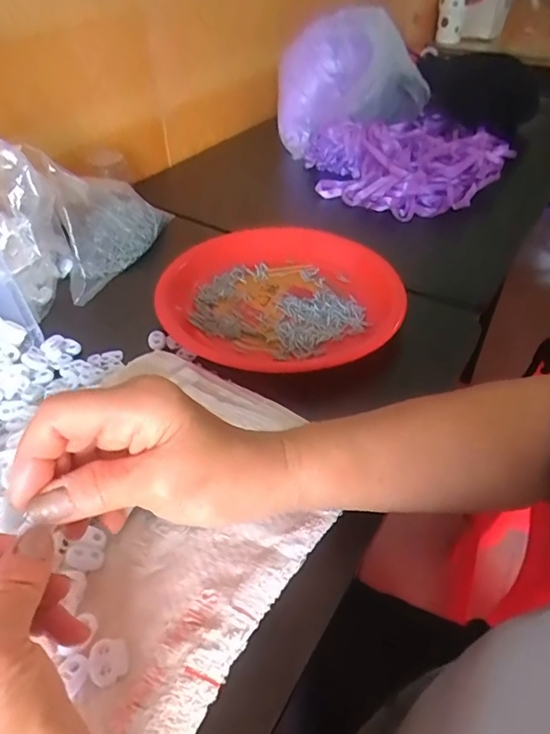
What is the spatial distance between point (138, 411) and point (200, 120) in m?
0.79

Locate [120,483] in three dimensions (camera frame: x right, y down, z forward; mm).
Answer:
(-70, 53, 232)

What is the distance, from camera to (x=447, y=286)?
898 mm

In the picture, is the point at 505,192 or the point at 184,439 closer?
the point at 184,439

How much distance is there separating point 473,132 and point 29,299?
66.5 centimetres

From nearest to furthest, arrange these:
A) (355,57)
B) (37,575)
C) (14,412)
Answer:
(37,575) < (14,412) < (355,57)

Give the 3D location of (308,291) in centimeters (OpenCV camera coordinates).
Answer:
(3.4, -7.7, 52.4)

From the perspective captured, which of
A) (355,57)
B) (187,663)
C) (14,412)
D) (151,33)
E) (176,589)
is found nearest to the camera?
(187,663)

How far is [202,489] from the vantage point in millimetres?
237

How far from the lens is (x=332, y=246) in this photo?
1.797 feet

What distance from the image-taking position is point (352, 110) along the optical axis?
759 mm

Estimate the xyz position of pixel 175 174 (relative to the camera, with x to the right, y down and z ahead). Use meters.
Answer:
(-0.156, -0.301, 0.803)

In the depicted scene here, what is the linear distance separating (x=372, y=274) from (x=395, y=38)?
1.244 feet

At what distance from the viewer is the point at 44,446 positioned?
23.2cm

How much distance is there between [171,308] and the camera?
451mm

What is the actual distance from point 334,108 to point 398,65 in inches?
3.97

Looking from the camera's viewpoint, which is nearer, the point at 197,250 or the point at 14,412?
the point at 14,412

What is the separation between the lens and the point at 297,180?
799 millimetres

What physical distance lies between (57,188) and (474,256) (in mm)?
627

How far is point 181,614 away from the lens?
283 mm

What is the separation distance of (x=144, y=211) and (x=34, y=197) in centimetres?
16.3

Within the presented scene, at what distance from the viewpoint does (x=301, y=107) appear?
74.8 centimetres

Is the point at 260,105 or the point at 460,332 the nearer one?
the point at 460,332
